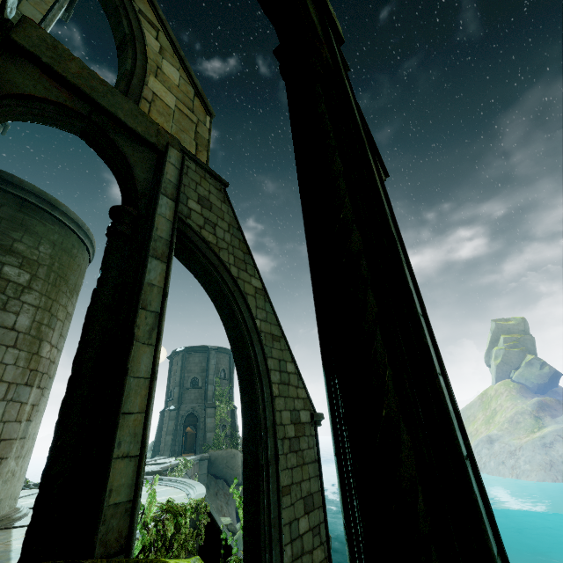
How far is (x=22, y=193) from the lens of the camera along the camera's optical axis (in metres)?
7.64

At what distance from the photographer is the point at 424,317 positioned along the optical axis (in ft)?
7.59

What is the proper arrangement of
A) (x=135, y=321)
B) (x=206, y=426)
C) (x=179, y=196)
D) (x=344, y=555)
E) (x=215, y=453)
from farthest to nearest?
(x=344, y=555) → (x=206, y=426) → (x=215, y=453) → (x=179, y=196) → (x=135, y=321)

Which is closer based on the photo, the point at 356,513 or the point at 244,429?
the point at 356,513

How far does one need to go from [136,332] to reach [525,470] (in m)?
44.4

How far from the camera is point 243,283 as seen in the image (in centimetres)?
709

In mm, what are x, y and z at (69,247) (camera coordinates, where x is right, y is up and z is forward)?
(-6606, 1057, 8789)

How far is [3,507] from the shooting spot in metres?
6.32

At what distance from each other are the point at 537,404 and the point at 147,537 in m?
53.6

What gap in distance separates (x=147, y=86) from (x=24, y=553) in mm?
8286

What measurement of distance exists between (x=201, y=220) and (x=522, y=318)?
79.1m

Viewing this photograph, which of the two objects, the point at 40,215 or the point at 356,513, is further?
the point at 40,215

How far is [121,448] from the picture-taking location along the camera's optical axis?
3725 millimetres

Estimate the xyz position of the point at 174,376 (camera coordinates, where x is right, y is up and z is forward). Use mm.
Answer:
(-11076, -9800, 29172)

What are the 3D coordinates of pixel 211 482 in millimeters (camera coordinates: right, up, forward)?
(-5691, -16356, 22906)

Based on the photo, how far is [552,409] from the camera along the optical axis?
125ft

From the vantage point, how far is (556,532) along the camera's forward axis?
2425cm

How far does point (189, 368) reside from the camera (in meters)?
28.7

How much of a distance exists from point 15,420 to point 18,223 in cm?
496

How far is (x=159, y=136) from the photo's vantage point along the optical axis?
630 cm

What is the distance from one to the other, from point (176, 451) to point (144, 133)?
2718 centimetres

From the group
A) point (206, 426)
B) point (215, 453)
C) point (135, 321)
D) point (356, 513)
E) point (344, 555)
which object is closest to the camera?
point (356, 513)

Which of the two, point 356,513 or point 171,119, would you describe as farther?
point 171,119
